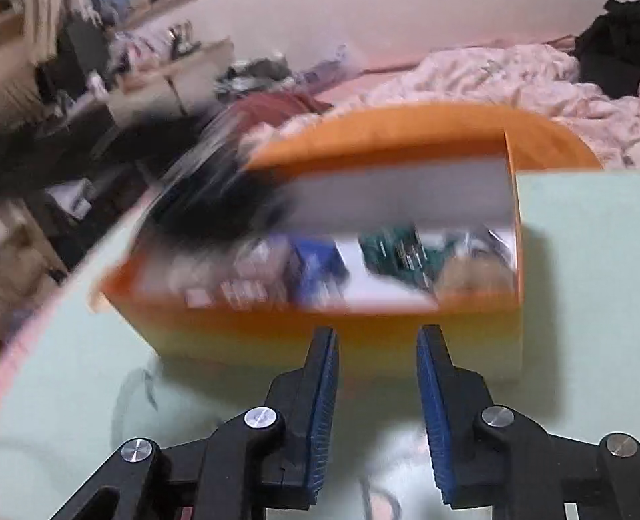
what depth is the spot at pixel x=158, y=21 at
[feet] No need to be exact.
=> approximately 5 ft
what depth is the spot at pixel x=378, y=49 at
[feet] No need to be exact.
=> approximately 5 ft
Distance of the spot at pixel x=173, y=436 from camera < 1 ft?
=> yes
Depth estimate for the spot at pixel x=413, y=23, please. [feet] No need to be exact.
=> approximately 4 ft
